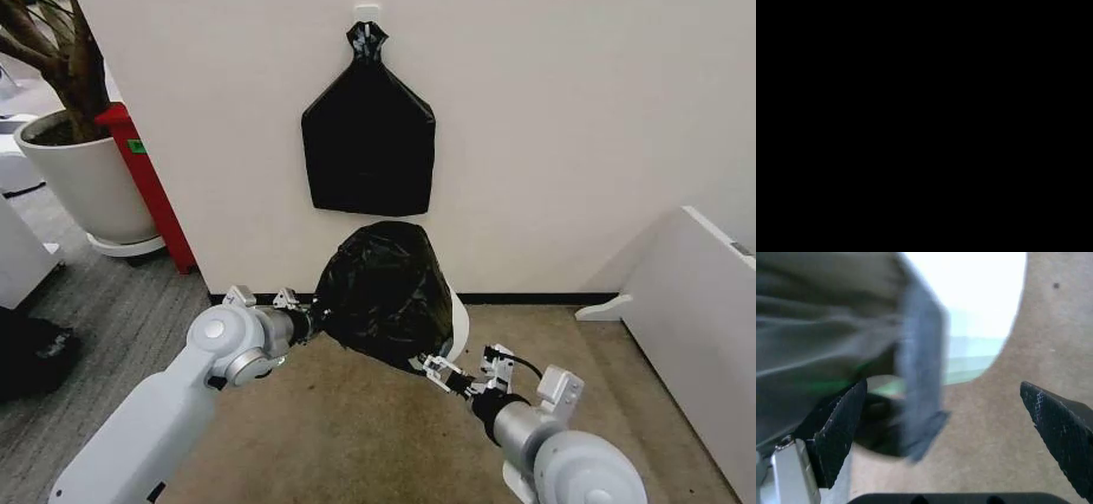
### Tell me how far into the scene the spot at pixel (1009,353) sits, measured from the camera. Use a full sentence.
In camera coordinates, the spot at pixel (1009,353) has a depth of 0.444 m.

### Check which of the spot at pixel (1055,339) and the spot at pixel (941,459) is farther from the camera. Use a full sentence.
Depth comparison of the spot at pixel (1055,339) and the spot at pixel (941,459): the farther is the spot at pixel (941,459).

### Distance of the spot at pixel (953,403) from the lens? Use a full sentence.
The distance between the camera and the spot at pixel (953,403) comes out to 0.508 m.

